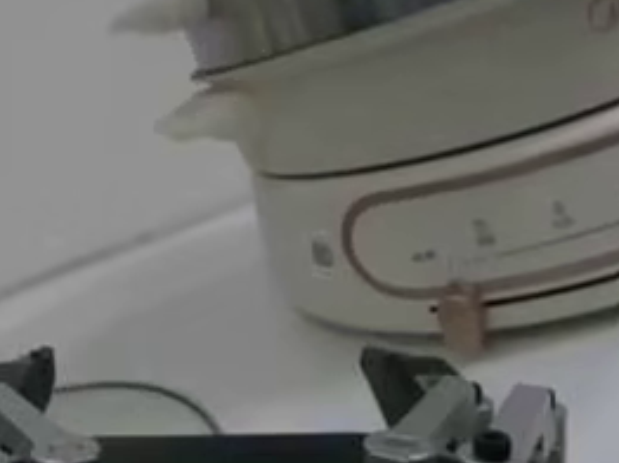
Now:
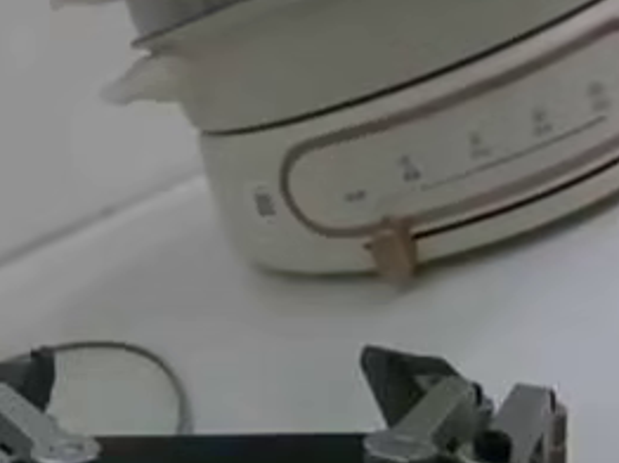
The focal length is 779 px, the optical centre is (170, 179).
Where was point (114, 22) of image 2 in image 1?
[177, 48]
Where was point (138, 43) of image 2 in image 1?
[198, 76]
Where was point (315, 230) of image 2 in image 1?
[376, 288]
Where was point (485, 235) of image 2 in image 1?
[560, 308]
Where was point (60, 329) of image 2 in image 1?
[87, 363]
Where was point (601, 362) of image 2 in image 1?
out of view
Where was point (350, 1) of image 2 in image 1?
[431, 53]
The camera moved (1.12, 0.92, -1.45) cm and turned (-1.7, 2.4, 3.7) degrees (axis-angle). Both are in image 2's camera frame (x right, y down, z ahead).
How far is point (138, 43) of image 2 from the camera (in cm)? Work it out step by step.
In image 1: (198, 76)
Lens distortion: small
Without the rotation = (198, 76) rotated by (1.7, -2.4, -3.7) degrees = (158, 52)
Parallax in x = 158 − 138 = 20 px
Pixels from centre = 158 − 170 = -12 px
Depth = (focal length × move right − pixels from centre × move ahead) ÷ parallax = (779 × 1.12 − (-12) × (-1.45)) ÷ 20 = (872.48 − 17.4) ÷ 20 = 855.08 ÷ 20 = 42.8 cm
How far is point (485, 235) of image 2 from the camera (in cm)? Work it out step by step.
In image 1: (560, 308)
Lens distortion: small
Without the rotation = (560, 308) rotated by (1.7, -2.4, -3.7) degrees = (525, 258)
Parallax in x = 525 − 485 = 40 px
Pixels from centre = 525 − 170 = 355 px
Depth = (focal length × move right − pixels from centre × move ahead) ÷ parallax = (779 × 1.12 − 355 × (-1.45)) ÷ 40 = (872.48 − (-514.75)) ÷ 40 = 1387.23 ÷ 40 = 34.7 cm
